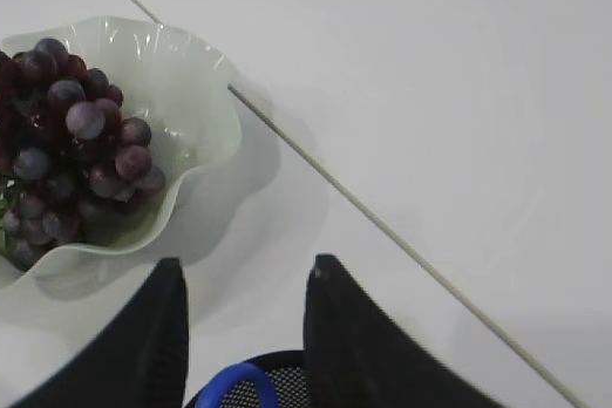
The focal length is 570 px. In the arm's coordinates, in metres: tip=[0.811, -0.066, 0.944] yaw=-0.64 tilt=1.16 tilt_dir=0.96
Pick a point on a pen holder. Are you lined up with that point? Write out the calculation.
Pen holder: at (284, 357)
Where the gripper would land, going straight down: (256, 395)
Gap right in the image ≈ 0.009 m
Gap up in the image ≈ 0.009 m
Image right, in the arm's axes = (cos(yaw), sin(yaw)) = (cos(-0.64), sin(-0.64)) = (0.802, -0.597)
Image up, in the arm's axes = (-sin(yaw), cos(yaw)) = (0.597, 0.802)
Move = gap right · image right + gap up · image up = 0.009 · (0.802, -0.597) + 0.009 · (0.597, 0.802) = (0.013, 0.002) m
New position = tip + move = (0.811, -0.066) + (0.013, 0.002) = (0.824, -0.064) m
Distance to move = √(0.013² + 0.002²) = 0.013 m
Lined up (within 0.02 m)? 0.013 < 0.02, so yes
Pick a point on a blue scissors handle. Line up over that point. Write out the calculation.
Blue scissors handle: at (235, 372)
Where the gripper would land, going straight down: (256, 395)
Gap right in the image ≈ -0.006 m
Gap up in the image ≈ 0.004 m
Image right, in the arm's axes = (cos(yaw), sin(yaw)) = (cos(-0.64), sin(-0.64)) = (0.802, -0.597)
Image up, in the arm's axes = (-sin(yaw), cos(yaw)) = (0.597, 0.802)
Move = gap right · image right + gap up · image up = -0.006 · (0.802, -0.597) + 0.004 · (0.597, 0.802) = (-0.002, 0.007) m
New position = tip + move = (0.811, -0.066) + (-0.002, 0.007) = (0.809, -0.059) m
Distance to move = √((-0.002)² + 0.007²) = 0.007 m
Lined up to begin with (within 0.02 m)? 0.007 < 0.02, so yes
